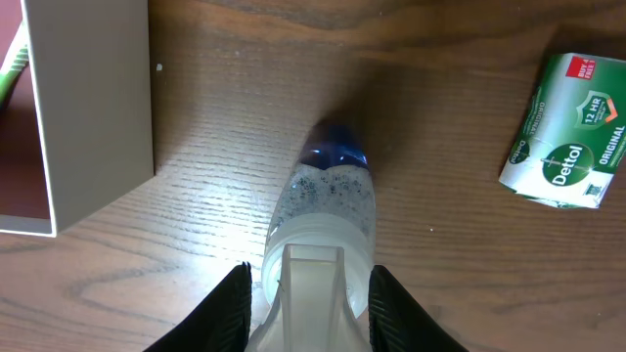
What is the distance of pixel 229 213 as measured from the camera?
0.246 meters

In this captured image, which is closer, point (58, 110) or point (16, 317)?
point (58, 110)

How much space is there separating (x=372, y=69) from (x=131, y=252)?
0.780 feet

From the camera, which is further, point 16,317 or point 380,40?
point 16,317

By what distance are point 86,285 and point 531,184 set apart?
1.163ft

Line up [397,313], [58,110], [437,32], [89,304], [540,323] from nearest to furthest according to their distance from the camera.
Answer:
[397,313] → [58,110] → [437,32] → [540,323] → [89,304]

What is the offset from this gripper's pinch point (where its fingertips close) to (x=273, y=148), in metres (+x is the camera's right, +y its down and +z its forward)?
(-0.026, -0.054, 0.133)

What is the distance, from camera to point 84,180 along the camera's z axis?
162 millimetres

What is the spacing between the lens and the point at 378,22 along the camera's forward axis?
199 millimetres

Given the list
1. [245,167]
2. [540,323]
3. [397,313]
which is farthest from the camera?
[540,323]

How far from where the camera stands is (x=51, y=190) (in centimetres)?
14.2

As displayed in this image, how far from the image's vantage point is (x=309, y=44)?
0.206 m

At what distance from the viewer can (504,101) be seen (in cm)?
20.9

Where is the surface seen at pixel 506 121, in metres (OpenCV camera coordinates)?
(0.132, -0.036, 0.213)

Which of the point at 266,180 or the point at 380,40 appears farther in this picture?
the point at 266,180

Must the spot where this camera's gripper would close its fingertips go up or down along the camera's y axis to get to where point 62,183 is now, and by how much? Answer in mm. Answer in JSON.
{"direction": "up", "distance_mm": 31}

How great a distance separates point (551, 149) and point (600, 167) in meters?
0.031

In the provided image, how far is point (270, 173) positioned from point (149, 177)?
0.088 metres

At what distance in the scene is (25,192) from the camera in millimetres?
190

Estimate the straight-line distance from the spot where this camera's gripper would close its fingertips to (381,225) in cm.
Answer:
15.6

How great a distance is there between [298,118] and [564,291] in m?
0.248

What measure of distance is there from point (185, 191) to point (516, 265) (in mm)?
262

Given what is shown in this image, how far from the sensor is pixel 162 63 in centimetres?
21.5

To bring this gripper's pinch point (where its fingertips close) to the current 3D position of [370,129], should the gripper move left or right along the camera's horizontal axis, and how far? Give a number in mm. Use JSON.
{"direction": "right", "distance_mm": 42}

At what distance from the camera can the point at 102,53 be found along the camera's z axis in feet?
0.537

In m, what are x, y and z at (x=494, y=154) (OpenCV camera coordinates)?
(0.128, -0.014, 0.220)

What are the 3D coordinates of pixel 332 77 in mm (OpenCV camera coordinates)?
(15, -64, 211)
